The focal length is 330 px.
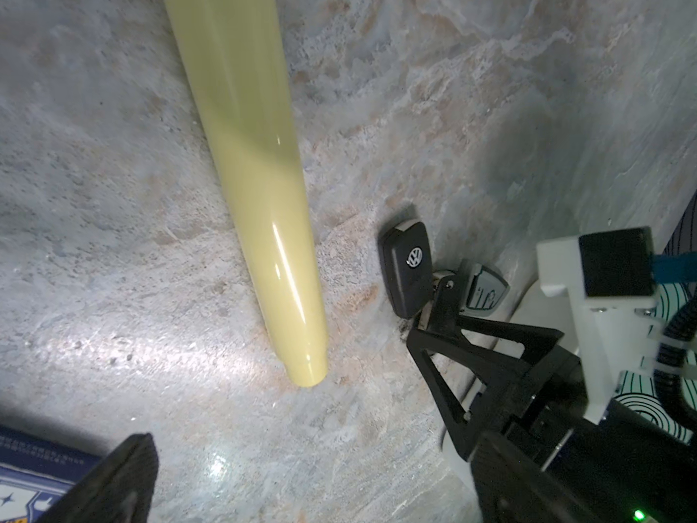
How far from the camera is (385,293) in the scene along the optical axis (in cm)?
23.4

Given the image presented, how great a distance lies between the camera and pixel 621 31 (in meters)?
0.316

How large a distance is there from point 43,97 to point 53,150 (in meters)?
0.016

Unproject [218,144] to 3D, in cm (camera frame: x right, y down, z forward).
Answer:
(-4.7, -3.9, 11.3)

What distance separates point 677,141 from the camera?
0.507 metres

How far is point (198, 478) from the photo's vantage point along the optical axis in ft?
0.601

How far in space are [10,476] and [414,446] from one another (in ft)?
1.008

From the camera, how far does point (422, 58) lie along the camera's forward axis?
7.46 inches

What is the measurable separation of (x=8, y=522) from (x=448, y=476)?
0.411 metres

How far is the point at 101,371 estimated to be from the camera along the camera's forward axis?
0.133 m

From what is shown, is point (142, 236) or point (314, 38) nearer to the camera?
point (142, 236)

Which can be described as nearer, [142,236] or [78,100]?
[78,100]

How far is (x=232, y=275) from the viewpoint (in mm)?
158

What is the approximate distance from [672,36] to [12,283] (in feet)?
1.893

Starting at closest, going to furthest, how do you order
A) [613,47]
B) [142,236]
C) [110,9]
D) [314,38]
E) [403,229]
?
[110,9]
[142,236]
[314,38]
[403,229]
[613,47]

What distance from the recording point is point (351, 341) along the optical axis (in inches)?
8.97

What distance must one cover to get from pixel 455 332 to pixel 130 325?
21.9 cm

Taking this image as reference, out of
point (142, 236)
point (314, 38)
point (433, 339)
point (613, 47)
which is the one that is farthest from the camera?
point (613, 47)

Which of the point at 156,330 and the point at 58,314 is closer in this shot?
the point at 58,314

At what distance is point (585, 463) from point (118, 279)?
0.821ft

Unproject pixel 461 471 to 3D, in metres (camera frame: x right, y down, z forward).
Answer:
(0.119, 0.211, 0.372)

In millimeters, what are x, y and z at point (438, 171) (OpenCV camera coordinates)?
(58, -56, 227)

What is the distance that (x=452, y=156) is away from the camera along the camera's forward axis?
0.760 feet
